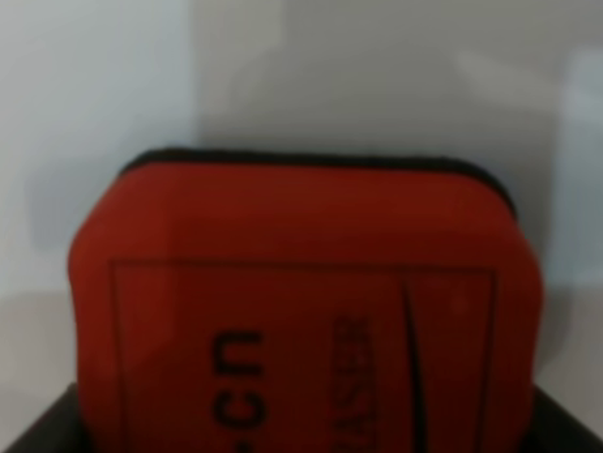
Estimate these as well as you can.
(1) Tell me how far it is between the eraser at x=307, y=336 and the spot at x=11, y=385. (Unit: inches)
Solution: 2.2
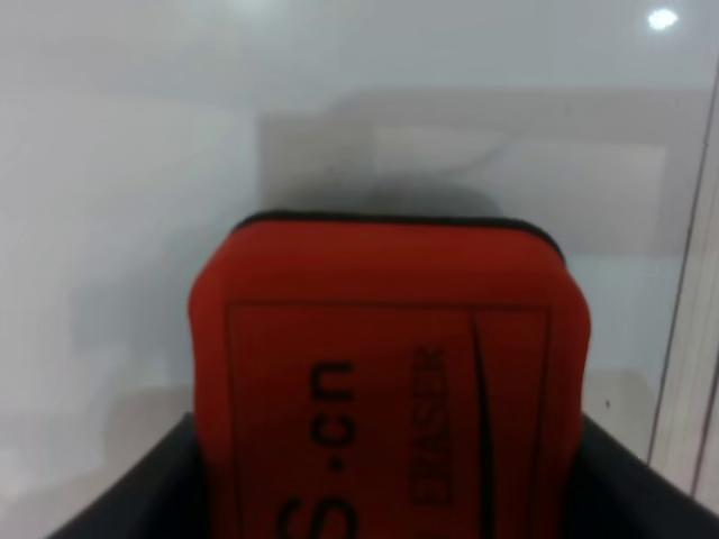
(2) Tell me how far it is between the eraser at x=389, y=371 and the spot at x=272, y=311. (Unit: inches)
Solution: 0.8
